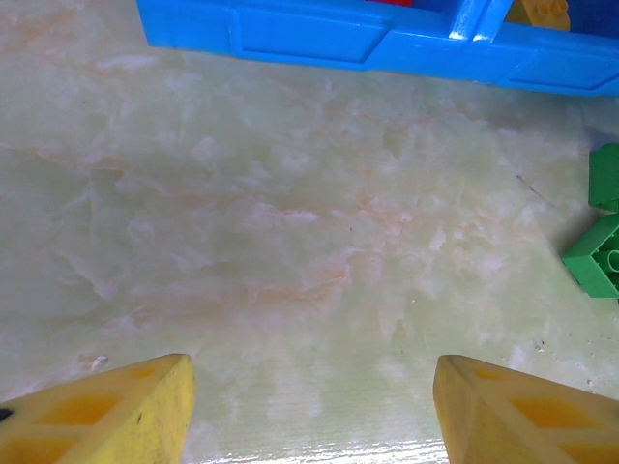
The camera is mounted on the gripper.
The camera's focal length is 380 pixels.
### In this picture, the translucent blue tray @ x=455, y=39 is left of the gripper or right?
right

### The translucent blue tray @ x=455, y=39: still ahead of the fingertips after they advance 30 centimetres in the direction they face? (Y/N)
N.

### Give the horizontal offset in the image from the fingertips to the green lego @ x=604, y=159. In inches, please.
7.6 to the right

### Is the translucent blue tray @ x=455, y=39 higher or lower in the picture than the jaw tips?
Higher.

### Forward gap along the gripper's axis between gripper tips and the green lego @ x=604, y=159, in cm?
17.8

